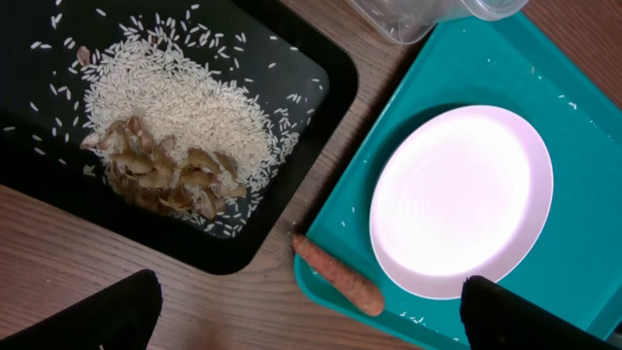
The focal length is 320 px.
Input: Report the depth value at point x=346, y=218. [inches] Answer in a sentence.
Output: From the viewpoint of this photo, point x=346, y=218 is 11.3 inches away.
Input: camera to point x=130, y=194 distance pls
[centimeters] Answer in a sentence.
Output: Along the camera's viewing axis, point x=130, y=194 is 24.0 centimeters out.
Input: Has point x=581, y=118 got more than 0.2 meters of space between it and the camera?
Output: yes
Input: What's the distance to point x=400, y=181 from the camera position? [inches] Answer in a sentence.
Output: From where the picture was taken, point x=400, y=181 is about 11.2 inches away.
